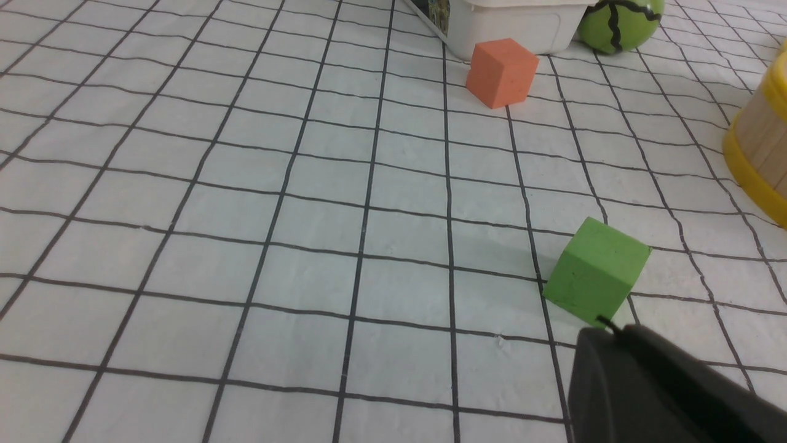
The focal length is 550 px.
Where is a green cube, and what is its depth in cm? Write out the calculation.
Position in the image: (597, 271)
Endpoints: (572, 314), (619, 231)
Span in pixels = √((619 − 572)² + (314 − 231)²) = 95 px
Real span ≈ 4.8 cm
Depth = focal length × real span / span in pixels = 550 × 4.8 / 95 = 27.8 cm
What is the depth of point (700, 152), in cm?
43.7
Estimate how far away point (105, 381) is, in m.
0.224
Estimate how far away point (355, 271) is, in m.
0.287
